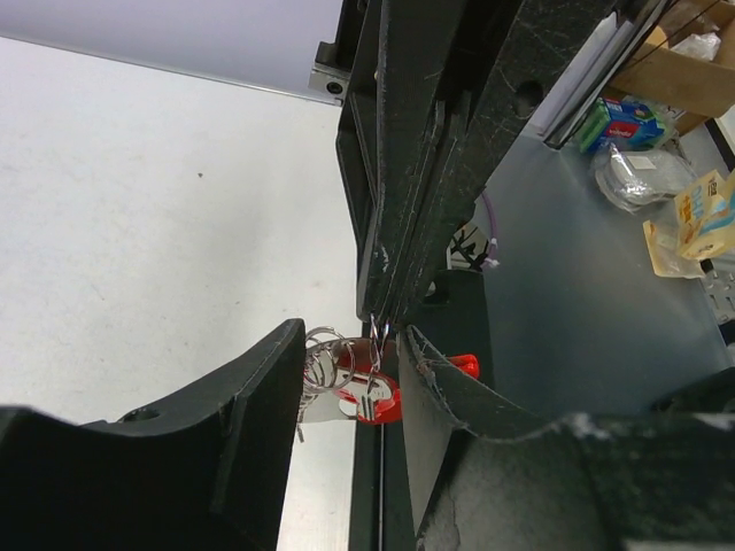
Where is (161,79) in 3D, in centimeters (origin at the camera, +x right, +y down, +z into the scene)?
(-30.7, -30.2, 67.3)

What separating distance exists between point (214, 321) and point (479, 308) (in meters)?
0.33

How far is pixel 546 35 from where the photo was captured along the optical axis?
0.351ft

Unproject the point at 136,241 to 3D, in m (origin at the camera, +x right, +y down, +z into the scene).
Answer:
(-0.271, -0.046, 0.532)

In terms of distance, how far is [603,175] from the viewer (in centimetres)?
74.3

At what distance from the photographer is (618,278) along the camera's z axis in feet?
2.20

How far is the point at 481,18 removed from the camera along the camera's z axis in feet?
0.39

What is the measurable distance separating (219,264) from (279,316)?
0.10m

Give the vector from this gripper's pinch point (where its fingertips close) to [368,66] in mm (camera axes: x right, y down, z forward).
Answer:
(6, -90, 3)

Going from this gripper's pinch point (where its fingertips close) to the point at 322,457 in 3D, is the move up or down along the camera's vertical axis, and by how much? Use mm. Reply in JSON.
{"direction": "down", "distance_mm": 163}

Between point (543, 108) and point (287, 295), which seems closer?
point (287, 295)

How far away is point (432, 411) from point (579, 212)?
0.74 meters

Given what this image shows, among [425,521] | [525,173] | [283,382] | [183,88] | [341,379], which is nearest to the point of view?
[425,521]

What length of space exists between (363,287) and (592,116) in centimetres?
77.4

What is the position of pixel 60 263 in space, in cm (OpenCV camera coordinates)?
(-34.0, -1.9, 49.9)

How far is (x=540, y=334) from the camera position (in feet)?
1.94

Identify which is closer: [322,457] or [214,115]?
[322,457]

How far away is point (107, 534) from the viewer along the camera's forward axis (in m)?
0.04

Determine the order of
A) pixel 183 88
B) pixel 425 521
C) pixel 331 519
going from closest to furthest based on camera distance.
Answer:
pixel 425 521, pixel 331 519, pixel 183 88

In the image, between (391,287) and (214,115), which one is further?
(214,115)

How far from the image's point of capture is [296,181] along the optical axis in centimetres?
62.9

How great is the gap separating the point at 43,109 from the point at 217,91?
0.23m

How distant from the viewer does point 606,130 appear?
0.75 metres

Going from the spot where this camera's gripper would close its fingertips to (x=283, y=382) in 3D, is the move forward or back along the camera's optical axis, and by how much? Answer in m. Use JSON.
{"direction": "back", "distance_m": 0.036}

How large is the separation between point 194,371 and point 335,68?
39.3 cm

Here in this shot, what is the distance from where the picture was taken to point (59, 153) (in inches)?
22.39

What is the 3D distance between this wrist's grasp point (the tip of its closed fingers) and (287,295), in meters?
0.40
